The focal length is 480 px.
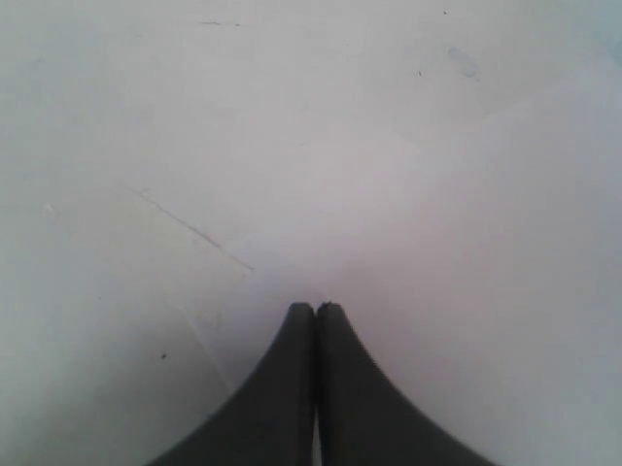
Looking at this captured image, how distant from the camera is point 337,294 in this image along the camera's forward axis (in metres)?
0.139

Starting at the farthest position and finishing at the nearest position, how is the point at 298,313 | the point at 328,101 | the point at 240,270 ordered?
the point at 328,101 → the point at 240,270 → the point at 298,313

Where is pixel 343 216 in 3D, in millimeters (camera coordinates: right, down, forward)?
(11, 2, 154)

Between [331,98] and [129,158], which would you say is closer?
[129,158]

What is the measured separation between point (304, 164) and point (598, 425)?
0.122m

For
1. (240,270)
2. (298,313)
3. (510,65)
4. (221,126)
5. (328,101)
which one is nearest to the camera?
(298,313)

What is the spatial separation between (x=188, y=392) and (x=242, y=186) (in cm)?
6.1

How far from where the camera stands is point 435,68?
211 mm

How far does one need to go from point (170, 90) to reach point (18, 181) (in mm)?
53

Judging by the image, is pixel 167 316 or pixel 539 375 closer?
pixel 167 316

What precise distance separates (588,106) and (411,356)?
180 mm

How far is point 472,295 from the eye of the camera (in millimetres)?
157

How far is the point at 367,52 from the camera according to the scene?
199 millimetres

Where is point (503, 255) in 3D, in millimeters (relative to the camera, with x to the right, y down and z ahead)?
(69, 16, 171)

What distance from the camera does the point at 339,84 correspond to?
184mm

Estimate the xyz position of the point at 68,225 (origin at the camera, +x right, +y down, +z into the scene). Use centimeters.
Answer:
(-6.1, 0.4, 12.3)

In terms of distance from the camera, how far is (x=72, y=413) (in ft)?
0.338

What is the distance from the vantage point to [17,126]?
0.430ft

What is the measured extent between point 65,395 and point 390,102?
146 millimetres

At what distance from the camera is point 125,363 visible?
0.111 metres

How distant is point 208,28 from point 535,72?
16.2cm

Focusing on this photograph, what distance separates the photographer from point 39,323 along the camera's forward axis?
109mm

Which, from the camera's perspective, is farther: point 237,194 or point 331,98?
point 331,98
